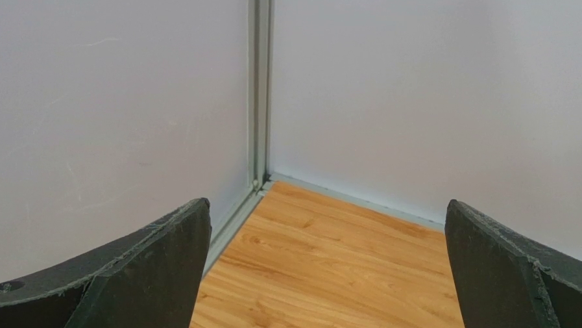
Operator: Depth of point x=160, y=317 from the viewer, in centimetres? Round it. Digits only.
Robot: 11
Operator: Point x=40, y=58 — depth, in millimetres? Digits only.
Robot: 361
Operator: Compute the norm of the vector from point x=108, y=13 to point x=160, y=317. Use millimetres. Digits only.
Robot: 380
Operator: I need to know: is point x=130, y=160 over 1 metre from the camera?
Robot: no
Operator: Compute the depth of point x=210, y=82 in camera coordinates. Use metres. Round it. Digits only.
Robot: 0.61
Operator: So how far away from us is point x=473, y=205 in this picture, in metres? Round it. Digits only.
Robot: 0.69
